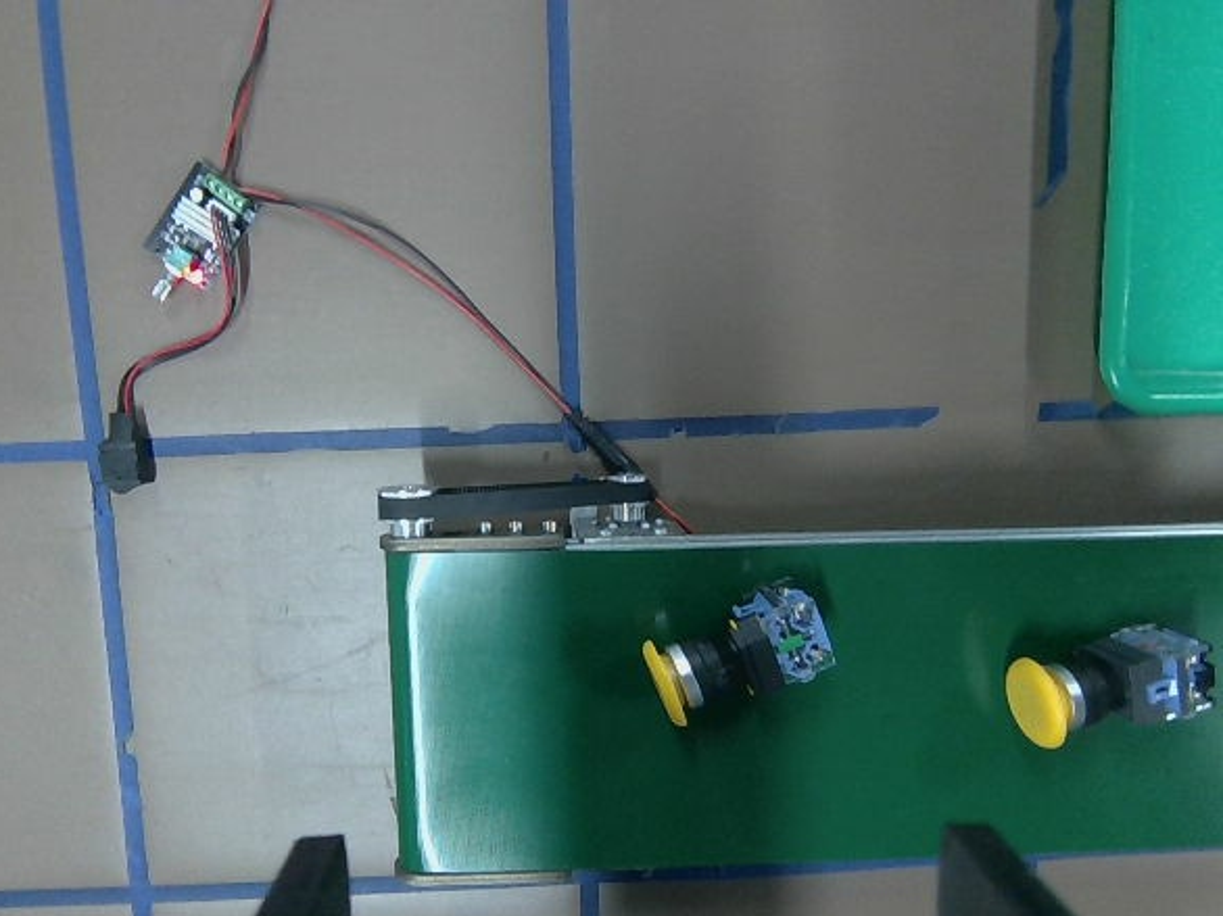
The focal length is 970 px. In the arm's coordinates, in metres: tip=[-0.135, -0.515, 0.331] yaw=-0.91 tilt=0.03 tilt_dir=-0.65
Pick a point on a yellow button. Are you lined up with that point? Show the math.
Yellow button: at (1040, 700)
Going straight down, the gripper lands at: (574, 572)
Error right in the image ≈ 0.201 m
Error up in the image ≈ -0.057 m
Image right, in the arm's axes = (cos(yaw), sin(yaw)) = (cos(-0.91), sin(-0.91)) = (0.614, -0.790)
Image up, in the arm's axes = (-sin(yaw), cos(yaw)) = (0.790, 0.614)
Move = error right × image right + error up × image up = 0.201 × (0.614, -0.790) + (-0.057) × (0.790, 0.614) = (0.078, -0.194) m
Goal = tip + move = (-0.135, -0.515) + (0.078, -0.194) = (-0.057, -0.709) m
Distance to move = √(0.078² + (-0.194)²) = 0.209 m
Lined up (within 0.02 m)? 0.209 ≥ 0.02, so no
